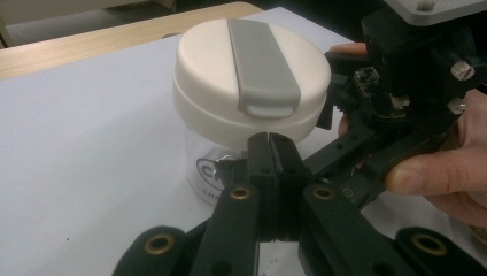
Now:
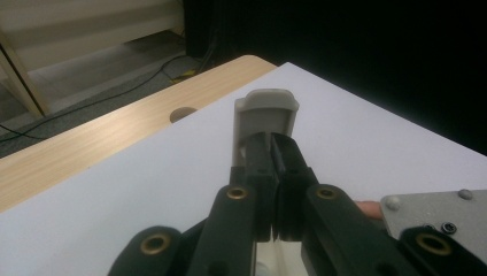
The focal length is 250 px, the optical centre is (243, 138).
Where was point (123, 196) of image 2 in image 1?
[114, 83]
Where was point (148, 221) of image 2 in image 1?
[140, 103]
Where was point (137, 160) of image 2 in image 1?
[129, 60]
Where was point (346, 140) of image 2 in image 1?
hidden
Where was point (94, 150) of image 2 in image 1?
[84, 56]
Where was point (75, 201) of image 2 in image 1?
[65, 83]
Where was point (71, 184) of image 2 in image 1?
[61, 71]
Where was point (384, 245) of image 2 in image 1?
on the gripper
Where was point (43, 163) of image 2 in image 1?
[29, 61]
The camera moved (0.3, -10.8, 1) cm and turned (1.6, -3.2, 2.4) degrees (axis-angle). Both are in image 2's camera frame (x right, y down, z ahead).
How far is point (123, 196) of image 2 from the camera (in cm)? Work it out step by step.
Match in image 1: (114, 83)
Lens distortion: small
Corrected for the turn = (114, 83) rotated by (-1.6, 3.2, -2.4) degrees = (130, 97)
Disparity in y = 97 - 196 = -99 px
Pixels from centre = 97 - 138 = -41 px
Depth = (focal length * move down - pixels from centre * move ahead) / disparity = (250 * (-10.8) - (-41) * 1) / (-99) = (-2700 - (-41)) / (-99) = -2659 / (-99) = 26.9 cm
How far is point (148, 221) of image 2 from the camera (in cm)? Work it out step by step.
Match in image 1: (140, 103)
Lens distortion: small
Corrected for the turn = (140, 103) rotated by (-1.6, 3.2, -2.4) degrees = (155, 115)
Disparity in y = 115 - 221 = -106 px
Pixels from centre = 115 - 138 = -23 px
Depth = (focal length * move down - pixels from centre * move ahead) / disparity = (250 * (-10.8) - (-23) * 1) / (-106) = (-2700 - (-23)) / (-106) = -2677 / (-106) = 25.3 cm
